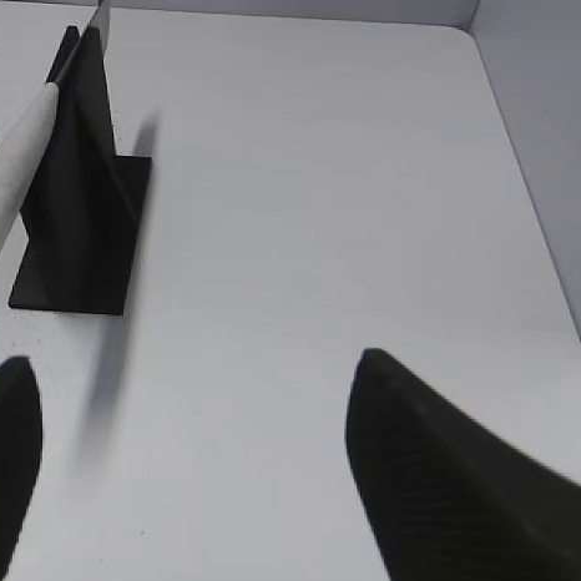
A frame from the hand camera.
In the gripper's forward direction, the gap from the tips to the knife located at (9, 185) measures 17.7cm.
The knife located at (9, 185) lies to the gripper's left.
